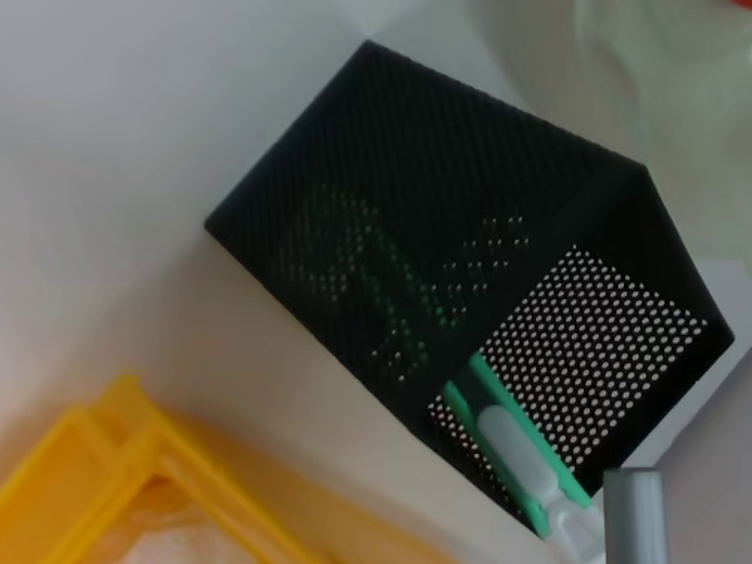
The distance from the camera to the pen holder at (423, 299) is 19.3 centimetres.
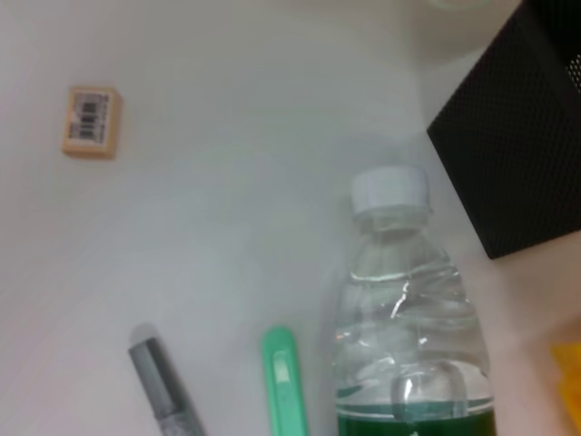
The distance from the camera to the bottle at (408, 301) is 20.5 centimetres.
